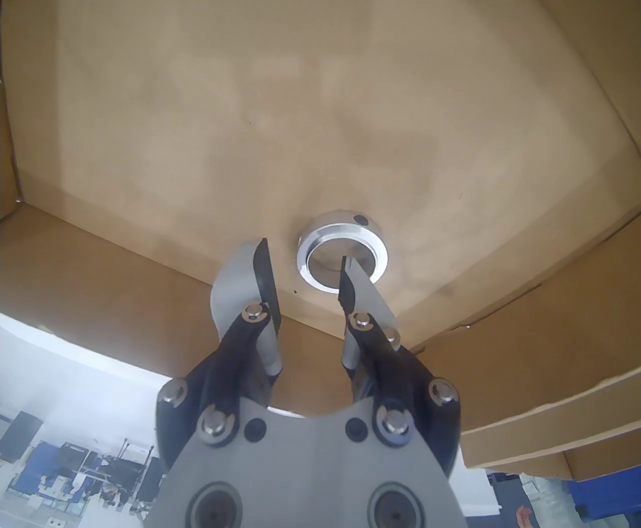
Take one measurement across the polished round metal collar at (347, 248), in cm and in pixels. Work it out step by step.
Actual size ≈ 4.7 cm
Edges: (297, 263), (382, 238)
Apparent size = √((382 − 297)² + (263 − 238)²) = 89 px
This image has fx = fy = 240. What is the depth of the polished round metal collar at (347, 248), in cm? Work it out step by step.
Distance = focal length × actual size ÷ apparent size = 240 × 4.7 ÷ 89 = 12.7 cm
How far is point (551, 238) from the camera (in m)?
0.13
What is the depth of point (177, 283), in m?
0.16
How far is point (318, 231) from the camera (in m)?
0.12
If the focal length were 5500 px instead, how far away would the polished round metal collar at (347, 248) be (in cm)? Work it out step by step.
Distance = focal length × actual size ÷ apparent size = 5500 × 4.7 ÷ 89 = 290.4 cm
